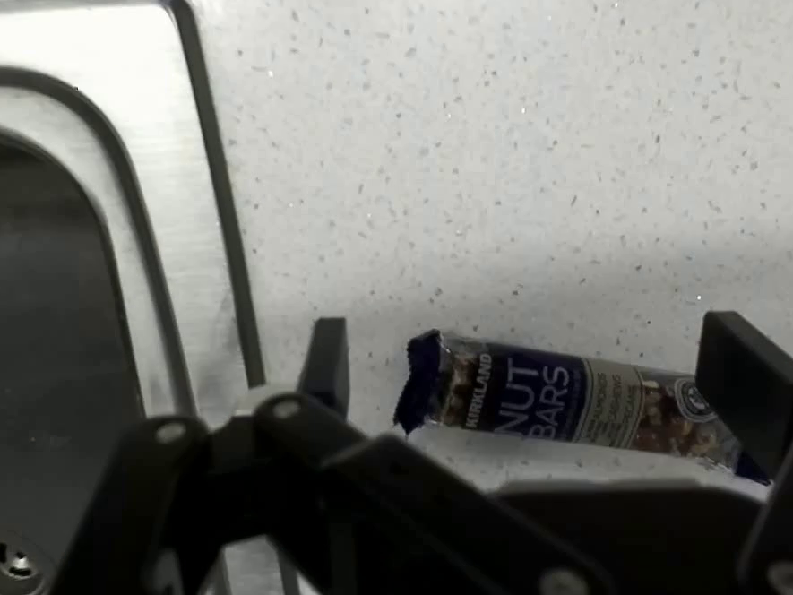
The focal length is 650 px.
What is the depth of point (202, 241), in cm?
25.0
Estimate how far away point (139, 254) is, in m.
0.25
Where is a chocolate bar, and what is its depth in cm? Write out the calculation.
Location: (484, 385)
Endpoints: (581, 442), (592, 358)
Size in the image = √((592 - 581)² + (442 - 358)²) = 85 px
Actual size ≈ 3.3 cm
Distance = focal length × actual size / size in the image = 650 × 3.3 / 85 = 25.2 cm
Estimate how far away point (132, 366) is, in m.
0.26
